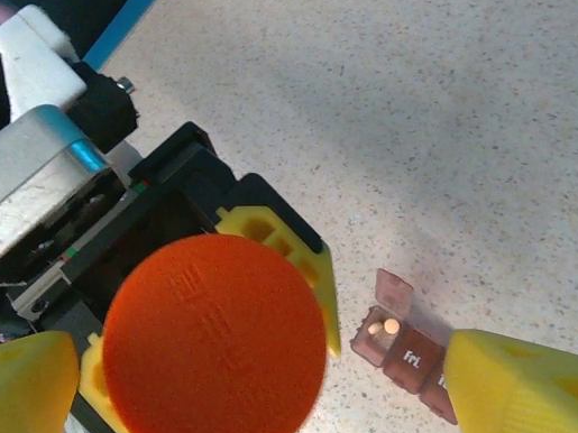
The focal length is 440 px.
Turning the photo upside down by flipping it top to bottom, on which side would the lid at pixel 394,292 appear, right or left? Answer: Right
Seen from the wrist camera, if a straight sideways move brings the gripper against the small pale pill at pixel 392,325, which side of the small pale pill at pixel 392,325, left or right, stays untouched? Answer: Right
